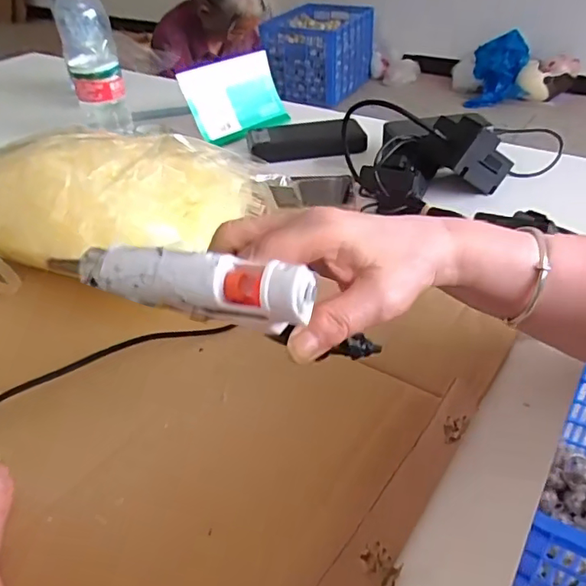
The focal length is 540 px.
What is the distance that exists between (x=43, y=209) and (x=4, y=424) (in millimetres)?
186

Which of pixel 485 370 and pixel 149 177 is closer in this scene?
pixel 485 370

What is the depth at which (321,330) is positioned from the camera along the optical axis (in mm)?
261

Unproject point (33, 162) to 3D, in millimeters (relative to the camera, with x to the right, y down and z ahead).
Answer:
(-231, -117, 497)

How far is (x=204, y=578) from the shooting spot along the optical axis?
0.962 feet

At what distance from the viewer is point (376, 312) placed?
26.2cm

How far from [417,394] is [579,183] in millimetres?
412

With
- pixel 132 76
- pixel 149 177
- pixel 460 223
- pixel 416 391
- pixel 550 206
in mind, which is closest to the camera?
pixel 460 223

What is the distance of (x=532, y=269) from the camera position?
0.312m

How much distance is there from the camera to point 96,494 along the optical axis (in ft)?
1.119

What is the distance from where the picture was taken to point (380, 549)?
0.284 metres

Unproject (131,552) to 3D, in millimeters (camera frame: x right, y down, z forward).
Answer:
(-88, 142, 308)

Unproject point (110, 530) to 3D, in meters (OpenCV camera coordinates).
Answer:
(-0.103, 0.135, 0.321)

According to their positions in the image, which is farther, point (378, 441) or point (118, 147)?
point (118, 147)

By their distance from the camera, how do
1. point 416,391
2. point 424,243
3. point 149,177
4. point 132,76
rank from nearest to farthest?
point 424,243, point 416,391, point 149,177, point 132,76

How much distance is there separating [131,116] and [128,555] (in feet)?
2.203

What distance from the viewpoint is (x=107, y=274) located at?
239 mm

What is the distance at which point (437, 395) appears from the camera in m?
0.380

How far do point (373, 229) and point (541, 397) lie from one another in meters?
0.195

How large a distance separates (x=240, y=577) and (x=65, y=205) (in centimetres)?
33.0

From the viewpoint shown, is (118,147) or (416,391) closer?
(416,391)

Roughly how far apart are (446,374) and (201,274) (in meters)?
0.231

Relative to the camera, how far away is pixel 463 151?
59.4 cm
